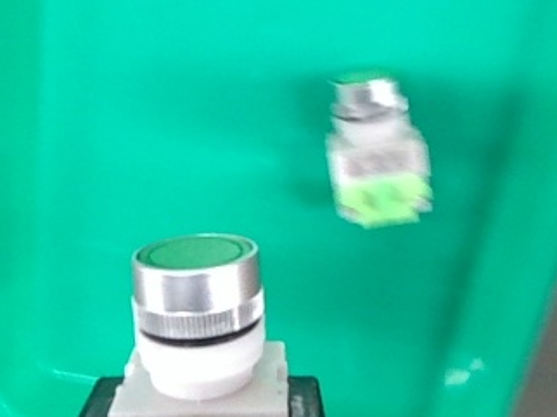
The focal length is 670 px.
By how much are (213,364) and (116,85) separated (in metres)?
0.191

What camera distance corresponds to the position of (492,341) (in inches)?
12.38

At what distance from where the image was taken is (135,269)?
136 millimetres

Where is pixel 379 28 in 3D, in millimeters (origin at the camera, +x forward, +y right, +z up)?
(283, 42, 76)

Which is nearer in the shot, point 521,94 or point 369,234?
point 521,94

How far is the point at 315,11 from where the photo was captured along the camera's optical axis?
0.280 meters

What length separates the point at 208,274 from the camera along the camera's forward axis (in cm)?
13.1

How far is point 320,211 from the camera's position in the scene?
0.316 m

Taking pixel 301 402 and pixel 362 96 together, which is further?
pixel 362 96

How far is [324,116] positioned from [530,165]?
0.298 feet

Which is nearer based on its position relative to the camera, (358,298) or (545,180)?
(545,180)

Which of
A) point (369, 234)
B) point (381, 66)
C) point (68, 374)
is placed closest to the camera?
point (381, 66)

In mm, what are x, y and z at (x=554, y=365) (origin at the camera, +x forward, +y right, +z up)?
(346, 139, -79)

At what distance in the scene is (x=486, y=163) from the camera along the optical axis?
0.304 meters

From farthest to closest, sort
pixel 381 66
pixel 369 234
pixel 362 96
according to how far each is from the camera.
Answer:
pixel 369 234, pixel 381 66, pixel 362 96

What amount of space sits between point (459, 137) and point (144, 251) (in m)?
0.194

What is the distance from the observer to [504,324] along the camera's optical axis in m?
0.307

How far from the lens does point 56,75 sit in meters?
0.294

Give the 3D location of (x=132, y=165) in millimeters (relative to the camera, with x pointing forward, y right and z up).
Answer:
(310, -68, 20)

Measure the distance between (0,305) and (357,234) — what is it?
0.175m

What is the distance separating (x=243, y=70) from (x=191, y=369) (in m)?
0.182

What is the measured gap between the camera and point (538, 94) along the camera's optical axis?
28.7 centimetres

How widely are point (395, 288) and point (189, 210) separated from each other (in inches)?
4.20
